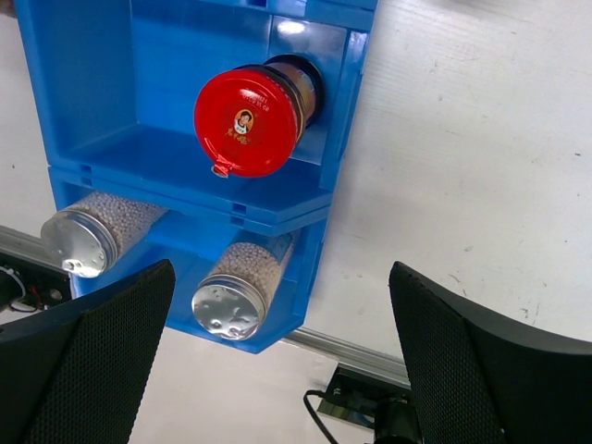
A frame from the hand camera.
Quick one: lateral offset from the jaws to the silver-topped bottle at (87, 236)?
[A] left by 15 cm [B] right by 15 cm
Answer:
A
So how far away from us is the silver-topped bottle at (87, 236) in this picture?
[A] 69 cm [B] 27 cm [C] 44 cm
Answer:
B
